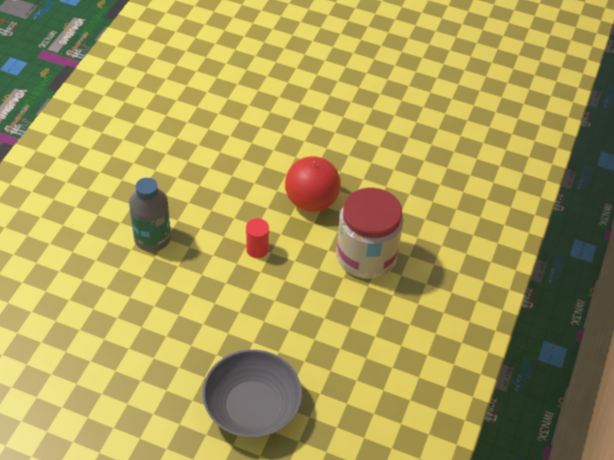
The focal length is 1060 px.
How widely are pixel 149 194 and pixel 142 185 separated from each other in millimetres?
18

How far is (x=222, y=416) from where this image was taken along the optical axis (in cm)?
134.8

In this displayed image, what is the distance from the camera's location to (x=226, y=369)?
1378 mm

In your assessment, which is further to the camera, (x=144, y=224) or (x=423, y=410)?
(x=144, y=224)

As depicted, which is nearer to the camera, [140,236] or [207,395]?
[207,395]

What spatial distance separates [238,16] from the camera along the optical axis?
183.8cm

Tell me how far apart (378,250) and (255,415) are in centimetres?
27.8

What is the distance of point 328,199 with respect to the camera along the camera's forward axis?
1.532 metres

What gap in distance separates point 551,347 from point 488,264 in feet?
2.715

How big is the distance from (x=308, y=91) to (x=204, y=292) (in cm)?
42.9

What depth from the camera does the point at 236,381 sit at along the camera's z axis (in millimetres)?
1384

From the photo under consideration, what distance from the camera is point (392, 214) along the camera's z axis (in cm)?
143.9

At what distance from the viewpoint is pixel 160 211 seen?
4.783ft

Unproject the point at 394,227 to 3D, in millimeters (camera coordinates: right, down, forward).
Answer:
(117, -3, 1427)

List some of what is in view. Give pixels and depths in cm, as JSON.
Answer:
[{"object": "cylinder", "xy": [257, 238], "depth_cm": 147.9}, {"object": "bowl", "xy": [251, 393], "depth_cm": 137.7}, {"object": "bottle", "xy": [150, 215], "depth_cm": 145.4}, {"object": "jar", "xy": [369, 233], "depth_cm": 142.0}]

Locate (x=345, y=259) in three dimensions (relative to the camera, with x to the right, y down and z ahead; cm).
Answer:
(5.4, 4.1, 148.4)

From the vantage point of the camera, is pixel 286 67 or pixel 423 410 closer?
pixel 423 410

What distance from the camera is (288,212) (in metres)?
1.572
